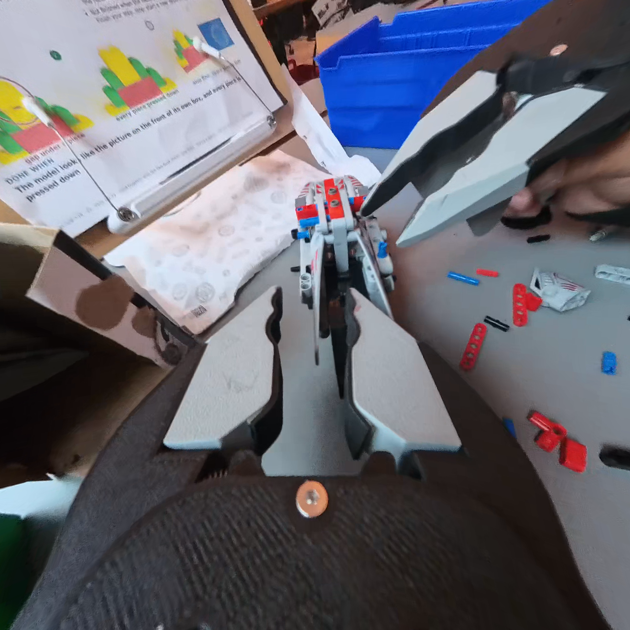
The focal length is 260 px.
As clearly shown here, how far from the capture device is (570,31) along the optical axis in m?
0.131

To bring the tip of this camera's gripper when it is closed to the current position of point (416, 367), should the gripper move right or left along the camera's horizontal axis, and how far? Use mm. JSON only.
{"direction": "right", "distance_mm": 33}

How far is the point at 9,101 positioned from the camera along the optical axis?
7.39 inches

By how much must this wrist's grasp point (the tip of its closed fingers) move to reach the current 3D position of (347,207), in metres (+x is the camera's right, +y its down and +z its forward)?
(0.021, -0.053, 0.015)

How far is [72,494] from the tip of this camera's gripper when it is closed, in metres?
0.206

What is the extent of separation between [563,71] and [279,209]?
9.14 inches

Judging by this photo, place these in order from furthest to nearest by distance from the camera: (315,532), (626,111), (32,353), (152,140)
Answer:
1. (152,140)
2. (32,353)
3. (626,111)
4. (315,532)

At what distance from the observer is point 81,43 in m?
0.209

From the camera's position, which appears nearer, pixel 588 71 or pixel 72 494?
pixel 588 71

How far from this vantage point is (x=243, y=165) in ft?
1.106

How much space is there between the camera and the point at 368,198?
0.167 meters

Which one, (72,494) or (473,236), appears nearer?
(72,494)

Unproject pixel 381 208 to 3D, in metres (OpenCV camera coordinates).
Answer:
(0.075, -0.119, 0.296)

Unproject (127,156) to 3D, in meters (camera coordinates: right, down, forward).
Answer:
(-0.162, -0.137, 0.229)

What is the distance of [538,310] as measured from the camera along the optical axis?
0.196 metres

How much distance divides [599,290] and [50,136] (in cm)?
43.1

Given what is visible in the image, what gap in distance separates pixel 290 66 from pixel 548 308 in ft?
9.368

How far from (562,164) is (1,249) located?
28.7 centimetres

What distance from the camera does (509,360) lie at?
0.587ft

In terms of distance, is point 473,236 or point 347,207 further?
point 473,236

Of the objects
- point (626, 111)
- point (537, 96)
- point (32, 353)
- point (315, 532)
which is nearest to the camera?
point (315, 532)

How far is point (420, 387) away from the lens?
77 mm

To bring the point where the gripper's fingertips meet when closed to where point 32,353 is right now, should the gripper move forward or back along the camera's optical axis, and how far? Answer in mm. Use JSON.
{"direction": "forward", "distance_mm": 46}

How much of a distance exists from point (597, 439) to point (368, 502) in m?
0.179

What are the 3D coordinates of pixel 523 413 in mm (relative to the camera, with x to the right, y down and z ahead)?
(126, 59, 160)

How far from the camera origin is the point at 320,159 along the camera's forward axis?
37.0 cm

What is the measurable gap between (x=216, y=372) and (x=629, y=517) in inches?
8.00
